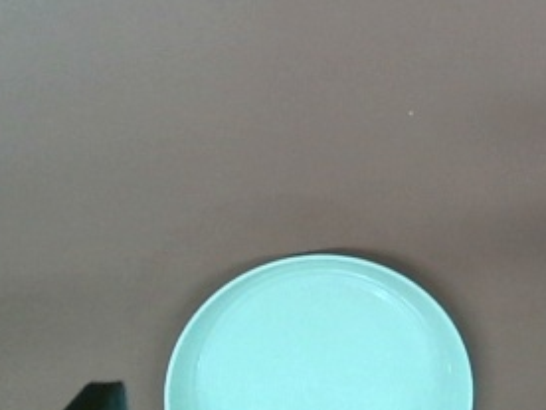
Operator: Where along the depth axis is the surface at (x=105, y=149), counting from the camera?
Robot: 0.506 metres
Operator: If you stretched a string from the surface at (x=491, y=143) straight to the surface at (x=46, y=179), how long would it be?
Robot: 0.284 metres
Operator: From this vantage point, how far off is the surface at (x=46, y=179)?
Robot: 0.516 metres
